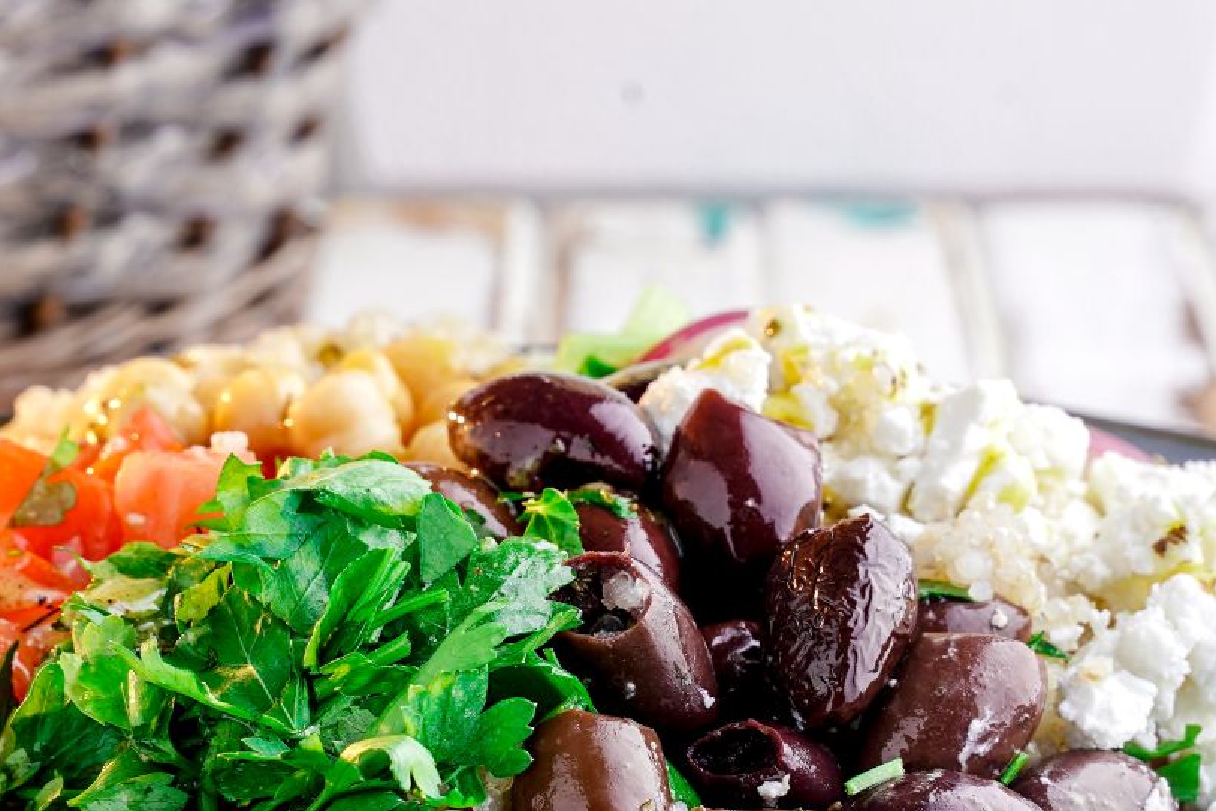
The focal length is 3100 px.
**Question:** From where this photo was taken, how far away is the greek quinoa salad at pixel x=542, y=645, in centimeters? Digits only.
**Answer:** 33.9

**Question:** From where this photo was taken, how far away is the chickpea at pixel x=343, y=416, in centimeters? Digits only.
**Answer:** 40.1

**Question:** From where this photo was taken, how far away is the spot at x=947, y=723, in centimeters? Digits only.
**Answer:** 34.5

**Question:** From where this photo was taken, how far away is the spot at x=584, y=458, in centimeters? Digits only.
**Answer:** 36.1

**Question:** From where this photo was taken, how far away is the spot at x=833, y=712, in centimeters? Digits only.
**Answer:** 34.4

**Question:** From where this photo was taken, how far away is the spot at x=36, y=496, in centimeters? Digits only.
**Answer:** 38.1

